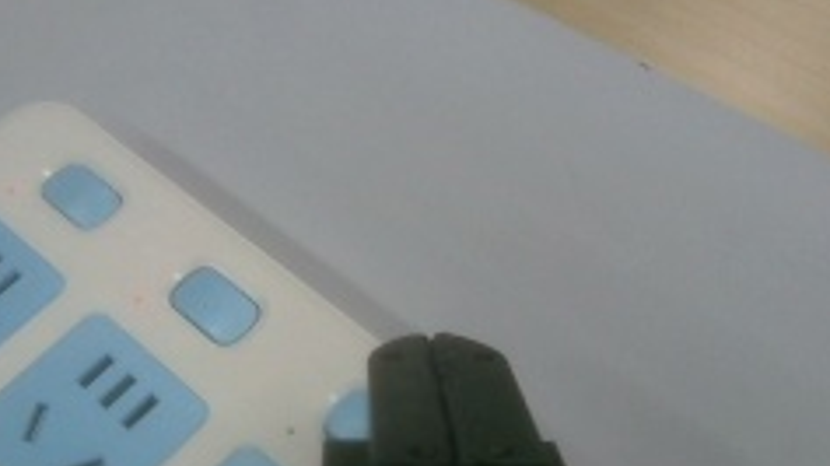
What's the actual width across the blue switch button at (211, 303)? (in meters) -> about 0.011 meters
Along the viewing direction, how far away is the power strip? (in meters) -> about 0.145 meters
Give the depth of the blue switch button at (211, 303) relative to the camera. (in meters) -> about 0.151 meters
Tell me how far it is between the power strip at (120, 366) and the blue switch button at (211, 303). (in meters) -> about 0.021 meters
